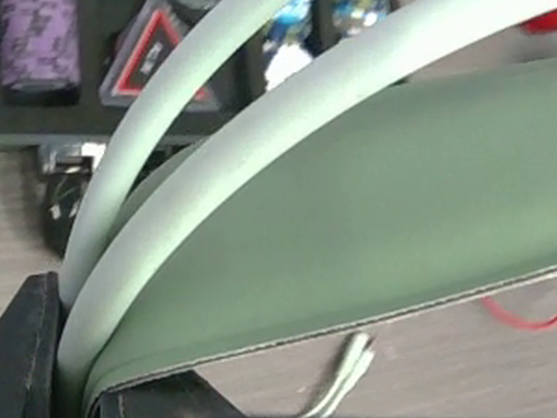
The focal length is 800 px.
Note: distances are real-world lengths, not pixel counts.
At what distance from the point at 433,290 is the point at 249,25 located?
1.53 inches

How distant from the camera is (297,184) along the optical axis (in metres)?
0.101

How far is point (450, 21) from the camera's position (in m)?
0.084

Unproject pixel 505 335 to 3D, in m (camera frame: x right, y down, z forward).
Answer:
(0.160, 0.092, 0.640)

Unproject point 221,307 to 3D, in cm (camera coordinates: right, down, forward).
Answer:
(-0.7, 1.1, 9.5)

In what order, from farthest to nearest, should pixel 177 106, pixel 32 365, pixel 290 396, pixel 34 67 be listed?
pixel 290 396, pixel 34 67, pixel 177 106, pixel 32 365

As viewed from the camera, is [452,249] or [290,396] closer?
[452,249]

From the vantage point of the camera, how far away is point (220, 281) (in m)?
0.096

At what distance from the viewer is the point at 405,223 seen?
0.099 meters

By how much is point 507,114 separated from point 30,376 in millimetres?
64

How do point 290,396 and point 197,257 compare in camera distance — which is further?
point 290,396

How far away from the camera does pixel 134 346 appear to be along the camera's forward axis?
0.093 metres

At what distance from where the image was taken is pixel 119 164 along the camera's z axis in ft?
0.341

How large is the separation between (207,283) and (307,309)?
1.2 cm

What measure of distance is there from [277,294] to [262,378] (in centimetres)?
42.3

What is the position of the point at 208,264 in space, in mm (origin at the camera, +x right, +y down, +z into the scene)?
(-8, 7, 97)

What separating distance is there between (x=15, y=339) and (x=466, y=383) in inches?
21.81

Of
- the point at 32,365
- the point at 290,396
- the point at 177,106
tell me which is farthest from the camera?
the point at 290,396

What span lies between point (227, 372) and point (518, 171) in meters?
0.409

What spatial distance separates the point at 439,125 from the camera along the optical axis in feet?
0.339

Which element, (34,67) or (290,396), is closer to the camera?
(34,67)

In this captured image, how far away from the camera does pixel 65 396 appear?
3.72 inches

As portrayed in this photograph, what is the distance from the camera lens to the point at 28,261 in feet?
1.377
